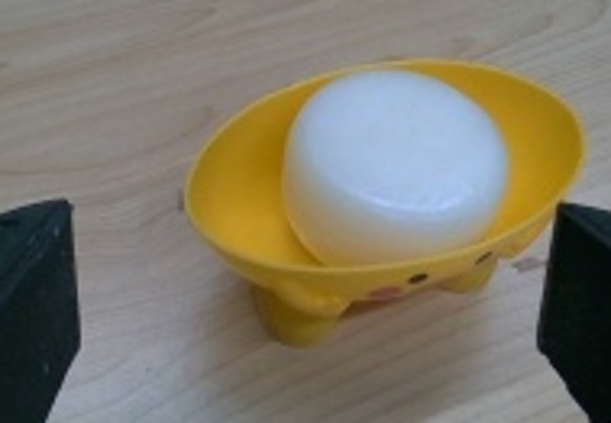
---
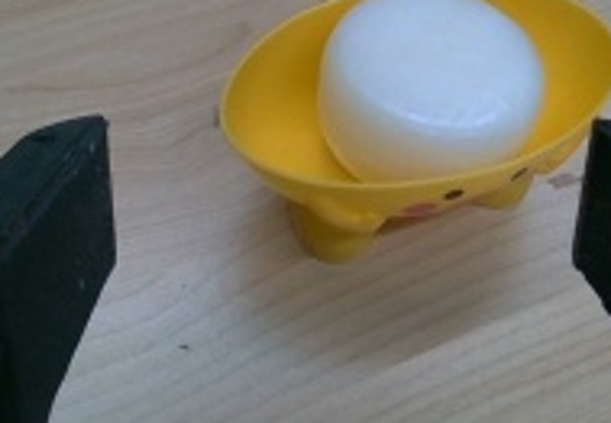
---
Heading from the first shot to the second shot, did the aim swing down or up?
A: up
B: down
B
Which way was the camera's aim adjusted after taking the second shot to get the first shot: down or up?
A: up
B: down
A
